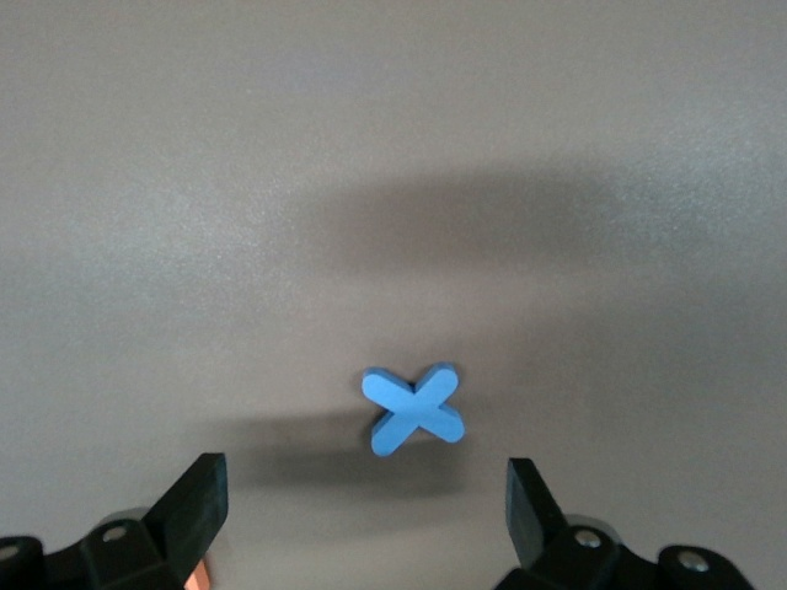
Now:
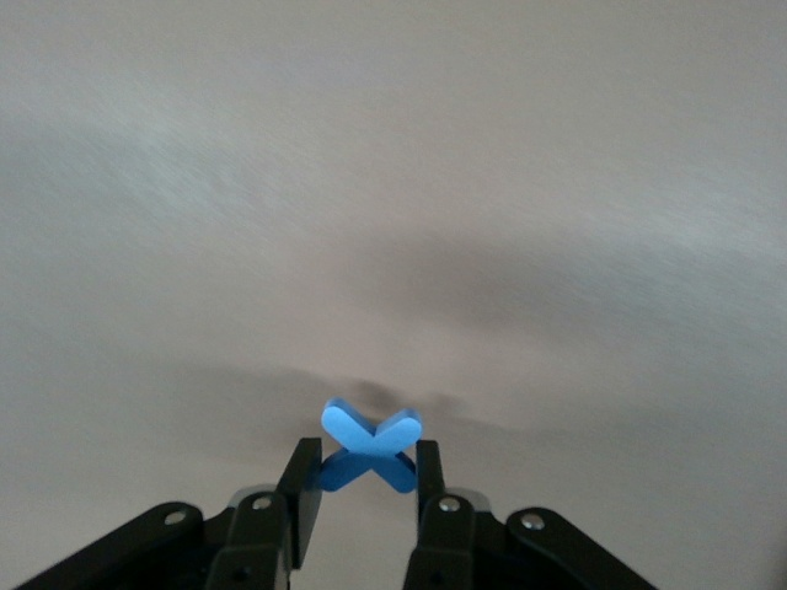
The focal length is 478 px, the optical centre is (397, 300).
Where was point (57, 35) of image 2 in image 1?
[389, 100]
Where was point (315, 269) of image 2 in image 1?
[713, 255]
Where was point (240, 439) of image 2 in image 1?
[671, 459]
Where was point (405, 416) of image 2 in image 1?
moved
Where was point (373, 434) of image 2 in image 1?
moved
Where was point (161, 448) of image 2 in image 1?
[589, 495]
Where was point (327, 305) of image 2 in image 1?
[734, 288]
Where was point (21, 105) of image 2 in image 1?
[368, 184]
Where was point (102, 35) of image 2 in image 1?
[435, 84]
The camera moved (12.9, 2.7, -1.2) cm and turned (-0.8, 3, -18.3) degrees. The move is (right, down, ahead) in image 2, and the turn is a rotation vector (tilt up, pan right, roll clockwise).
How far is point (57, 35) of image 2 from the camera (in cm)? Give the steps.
In image 1: (389, 100)
Lens distortion: small
With the camera's turn undone = (389, 100) rotated by (0.8, -3, 18.3) degrees = (429, 96)
Disparity in x = 429 − 57 = 372 px
Pixels from centre = 429 − 397 = 32 px
Depth = (focal length × move right − pixels from centre × move ahead) / disparity = (478 × 12.9 − 32 × (-1.2)) / 372 = (6166.2 − (-38.4)) / 372 = 6204.6 / 372 = 16.7 cm
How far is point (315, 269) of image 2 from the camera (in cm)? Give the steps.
In image 1: (713, 255)
Lens distortion: small
With the camera's turn undone = (713, 255) rotated by (0.8, -3, 18.3) degrees = (678, 344)
Disparity in x = 678 − 315 = 363 px
Pixels from centre = 678 − 397 = 281 px
Depth = (focal length × move right − pixels from centre × move ahead) / disparity = (478 × 12.9 − 281 × (-1.2)) / 363 = (6166.2 − (-337.2)) / 363 = 6503.4 / 363 = 17.9 cm
